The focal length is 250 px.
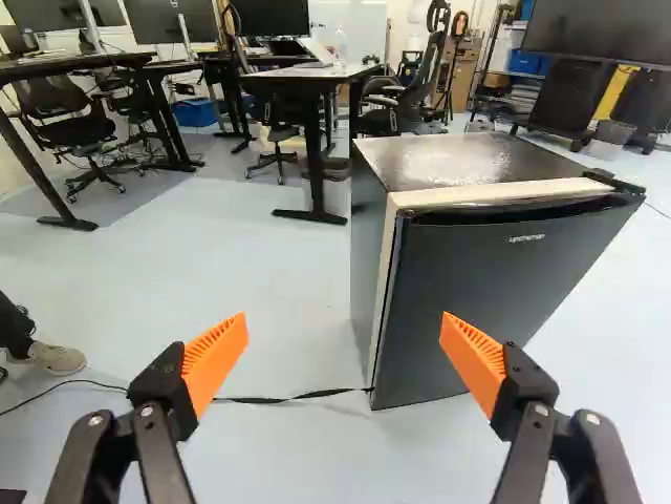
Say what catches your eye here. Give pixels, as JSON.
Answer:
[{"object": "black cable", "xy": [282, 400]}, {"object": "fridge", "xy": [366, 242]}]

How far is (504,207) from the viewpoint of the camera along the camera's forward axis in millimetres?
418

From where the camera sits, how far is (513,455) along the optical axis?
87 millimetres

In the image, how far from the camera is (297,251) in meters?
1.508

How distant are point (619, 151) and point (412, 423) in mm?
4566

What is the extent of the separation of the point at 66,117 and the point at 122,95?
1.265 m

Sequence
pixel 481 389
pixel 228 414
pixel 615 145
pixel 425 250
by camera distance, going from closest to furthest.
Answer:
pixel 481 389 < pixel 425 250 < pixel 228 414 < pixel 615 145

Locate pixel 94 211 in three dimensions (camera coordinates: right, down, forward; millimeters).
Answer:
(-1885, -386, 1835)

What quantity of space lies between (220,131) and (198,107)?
0.480m

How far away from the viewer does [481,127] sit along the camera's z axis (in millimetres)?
3787

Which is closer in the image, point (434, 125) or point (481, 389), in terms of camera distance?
point (481, 389)

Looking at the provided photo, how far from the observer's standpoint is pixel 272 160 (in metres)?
2.388

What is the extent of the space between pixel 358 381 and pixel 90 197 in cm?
258.2

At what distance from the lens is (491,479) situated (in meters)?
0.731

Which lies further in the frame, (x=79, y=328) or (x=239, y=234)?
(x=239, y=234)

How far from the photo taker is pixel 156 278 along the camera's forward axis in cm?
131.3

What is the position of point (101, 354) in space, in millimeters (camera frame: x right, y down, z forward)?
(-975, 364, 973)

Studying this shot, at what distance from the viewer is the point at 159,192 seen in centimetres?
207.6
